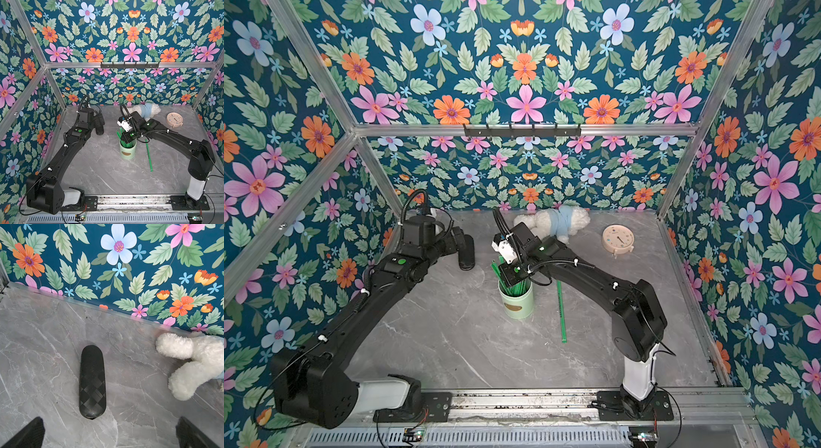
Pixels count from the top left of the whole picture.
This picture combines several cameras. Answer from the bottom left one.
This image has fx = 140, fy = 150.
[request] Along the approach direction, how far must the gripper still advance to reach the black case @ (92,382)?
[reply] 0.182 meters
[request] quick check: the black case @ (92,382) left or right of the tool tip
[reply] left
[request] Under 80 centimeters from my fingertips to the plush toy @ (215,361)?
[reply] yes
